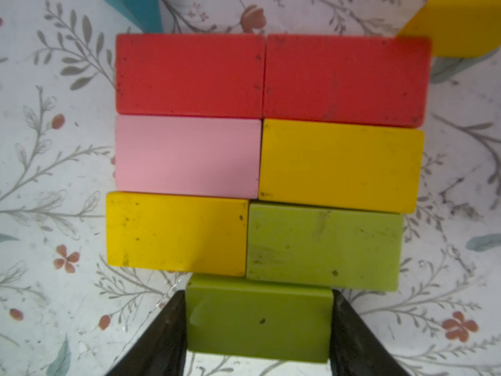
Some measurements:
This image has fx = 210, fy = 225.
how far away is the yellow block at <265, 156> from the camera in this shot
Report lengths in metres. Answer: about 0.083 m
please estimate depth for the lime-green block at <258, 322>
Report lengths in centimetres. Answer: about 8.5 cm
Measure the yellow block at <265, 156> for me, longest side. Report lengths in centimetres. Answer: about 6.0 cm
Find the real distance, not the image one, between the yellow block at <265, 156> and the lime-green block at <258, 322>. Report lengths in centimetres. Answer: about 6.3 cm
